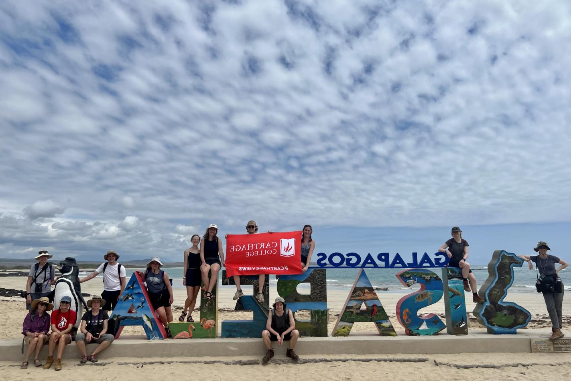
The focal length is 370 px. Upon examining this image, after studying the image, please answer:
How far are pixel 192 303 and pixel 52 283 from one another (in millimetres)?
2747

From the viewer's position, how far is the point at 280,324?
7036 mm

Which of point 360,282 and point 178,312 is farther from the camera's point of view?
point 178,312

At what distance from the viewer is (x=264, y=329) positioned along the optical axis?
738 centimetres

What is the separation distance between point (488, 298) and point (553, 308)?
1.17 m

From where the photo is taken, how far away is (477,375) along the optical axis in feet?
20.5

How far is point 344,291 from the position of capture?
85.4ft

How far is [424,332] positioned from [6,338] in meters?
10.1

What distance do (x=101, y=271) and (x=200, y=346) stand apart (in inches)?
98.1

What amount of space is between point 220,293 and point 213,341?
19.4m

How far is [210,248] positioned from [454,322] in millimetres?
5294

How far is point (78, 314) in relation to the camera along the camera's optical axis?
24.2ft

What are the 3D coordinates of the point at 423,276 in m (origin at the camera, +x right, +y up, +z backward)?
(2.94, -1.85, -7.94)

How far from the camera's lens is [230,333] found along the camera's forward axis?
7595 millimetres

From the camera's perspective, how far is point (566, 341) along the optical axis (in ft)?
24.3

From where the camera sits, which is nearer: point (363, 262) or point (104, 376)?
point (104, 376)

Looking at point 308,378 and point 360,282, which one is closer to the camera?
point 308,378

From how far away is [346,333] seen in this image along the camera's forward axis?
759 centimetres

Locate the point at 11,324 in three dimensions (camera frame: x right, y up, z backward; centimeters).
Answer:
(-828, -406, -1142)

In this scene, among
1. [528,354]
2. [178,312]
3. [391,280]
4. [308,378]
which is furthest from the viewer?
[391,280]

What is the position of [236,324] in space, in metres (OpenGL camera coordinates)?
(-0.99, -2.75, -7.63)

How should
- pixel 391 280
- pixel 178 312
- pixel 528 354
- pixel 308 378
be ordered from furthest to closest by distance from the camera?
pixel 391 280 → pixel 178 312 → pixel 528 354 → pixel 308 378

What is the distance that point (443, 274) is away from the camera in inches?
313
